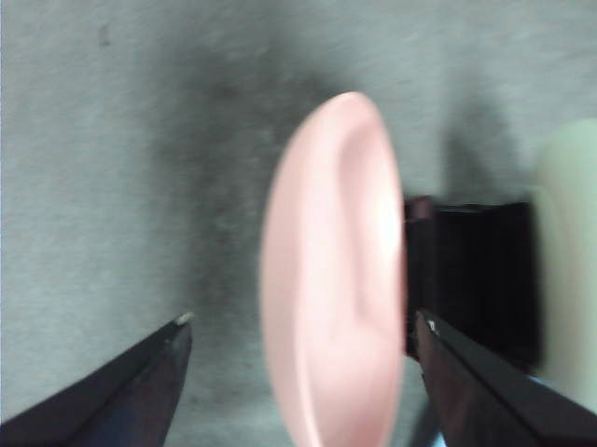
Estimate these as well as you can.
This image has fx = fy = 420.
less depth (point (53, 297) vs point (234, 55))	point (53, 297)
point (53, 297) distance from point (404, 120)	11.5 in
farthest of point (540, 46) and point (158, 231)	point (540, 46)
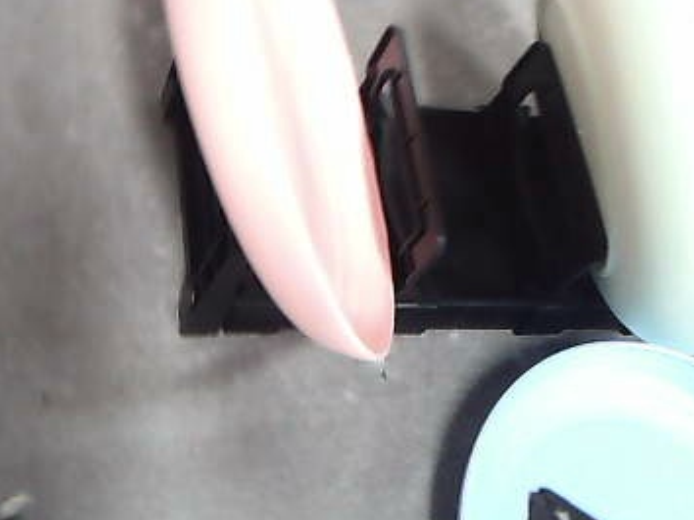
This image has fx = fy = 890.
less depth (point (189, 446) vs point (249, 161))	point (249, 161)
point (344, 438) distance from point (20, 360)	5.4 in
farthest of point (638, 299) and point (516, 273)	point (516, 273)
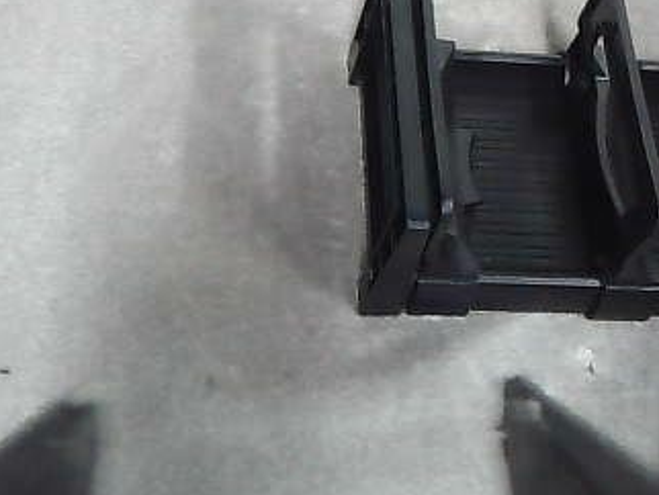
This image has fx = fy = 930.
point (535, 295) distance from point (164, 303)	5.5 in
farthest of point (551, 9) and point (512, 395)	point (551, 9)
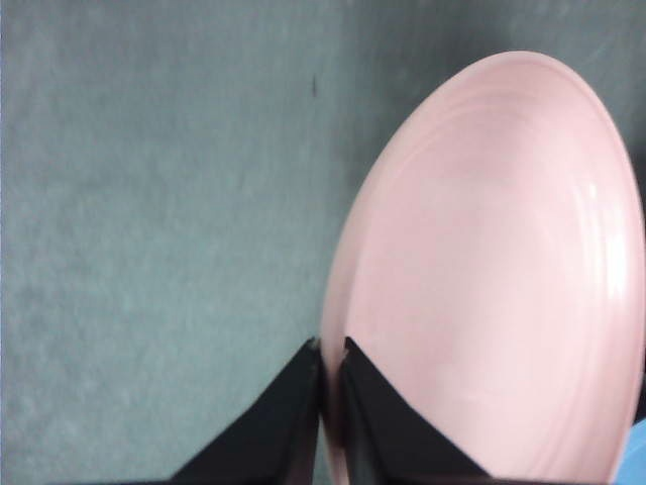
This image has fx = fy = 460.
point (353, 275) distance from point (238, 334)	11.9 in
